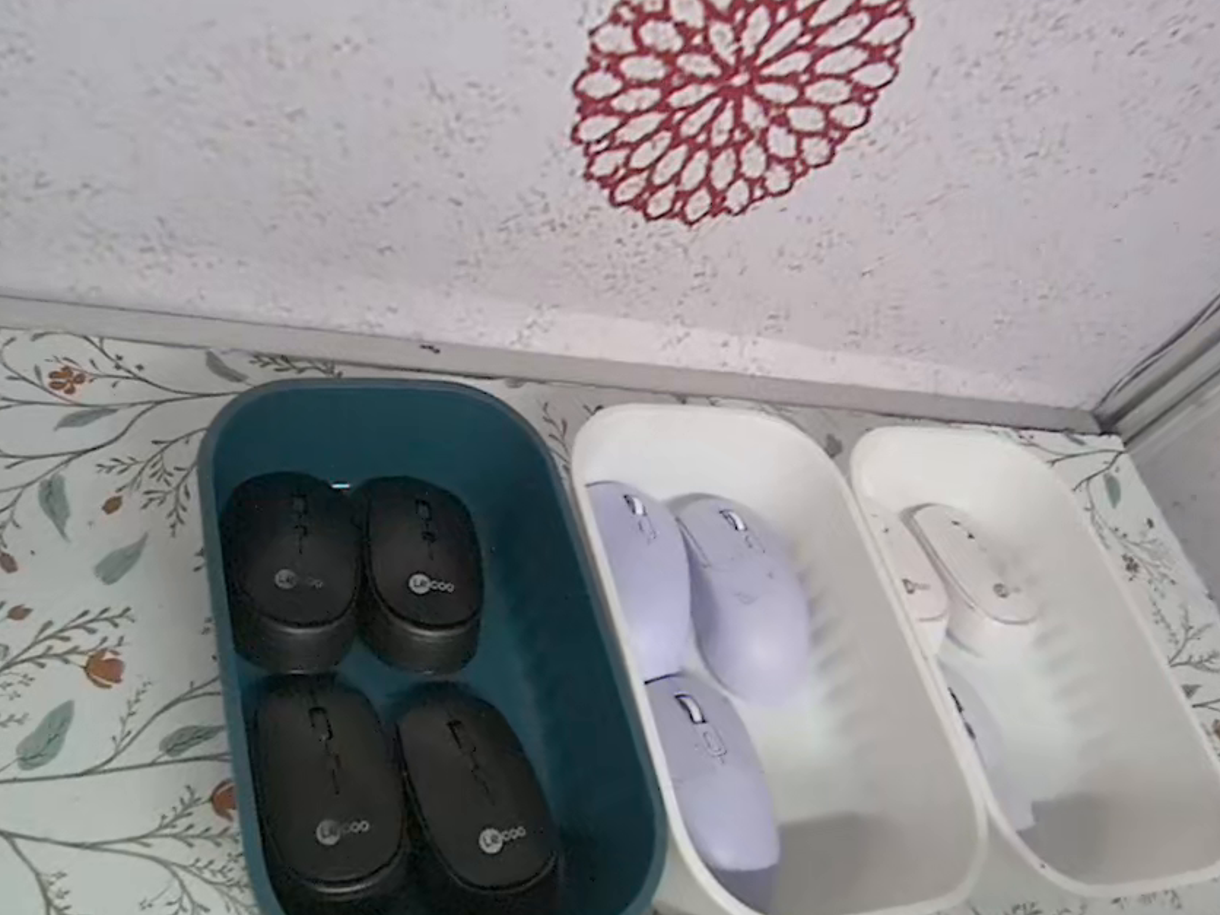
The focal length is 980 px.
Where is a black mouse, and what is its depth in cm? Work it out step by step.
Position in the image: (291, 543)
Edges: (290, 473), (290, 672)
Span in pixels = 672 - 473 = 199 px
True span: about 9.1 cm
Distance = focal length * true span / span in pixels = 980 * 9.1 / 199 = 44.8 cm
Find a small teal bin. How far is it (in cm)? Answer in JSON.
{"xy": [339, 434], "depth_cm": 45.9}
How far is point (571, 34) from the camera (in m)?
0.457
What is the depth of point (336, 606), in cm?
43.0
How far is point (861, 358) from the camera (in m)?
0.687
